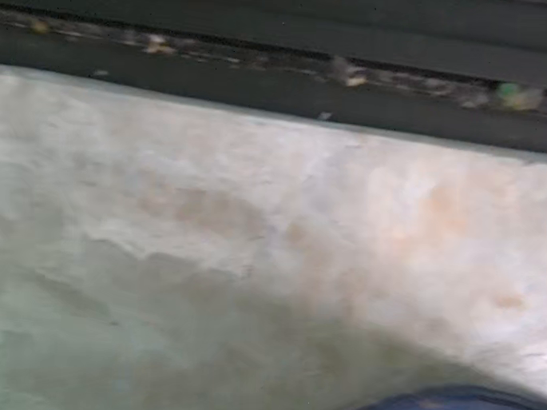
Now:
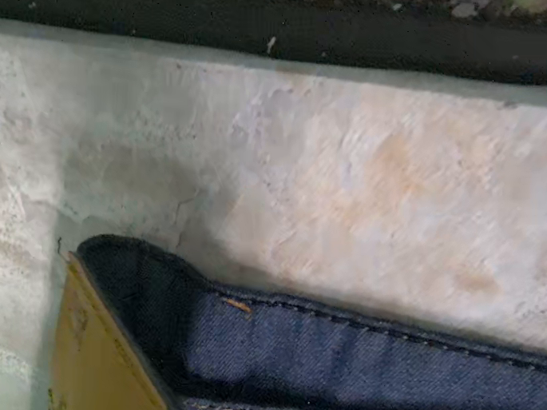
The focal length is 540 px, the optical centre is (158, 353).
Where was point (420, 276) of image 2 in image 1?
[464, 298]
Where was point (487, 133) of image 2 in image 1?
[514, 183]
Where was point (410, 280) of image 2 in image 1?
[456, 302]
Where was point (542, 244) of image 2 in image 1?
out of view
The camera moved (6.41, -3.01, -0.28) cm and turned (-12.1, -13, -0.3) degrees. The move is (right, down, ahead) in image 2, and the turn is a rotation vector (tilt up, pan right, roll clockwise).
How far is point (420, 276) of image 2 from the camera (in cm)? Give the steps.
Match in image 1: (464, 298)
Lens distortion: small
Without the rotation = (464, 298) rotated by (12.1, 13, 0.3) degrees = (677, 158)
Shift in x = 677 − 420 = 257 px
Pixels from centre = 677 − 158 = 519 px
Depth = (focal length × move right − pixels from centre × move ahead) / shift = (540 × 6.41 − 519 × (-0.28)) / 257 = (3461.4 − (-145.32)) / 257 = 3606.72 / 257 = 14.0 cm
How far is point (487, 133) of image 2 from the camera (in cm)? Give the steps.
Match in image 1: (514, 183)
Lens distortion: small, but non-square pixels can throw off triangulation
Estimated depth ≈ 12.3 cm
